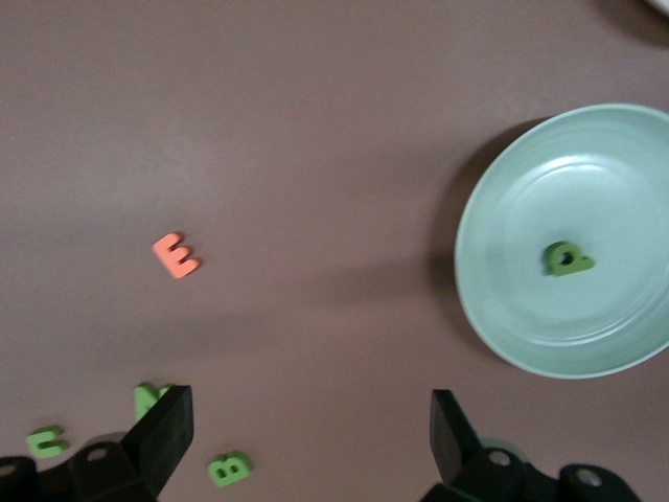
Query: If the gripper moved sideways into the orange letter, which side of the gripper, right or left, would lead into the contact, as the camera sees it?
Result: left
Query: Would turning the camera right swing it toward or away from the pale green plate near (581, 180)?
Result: toward
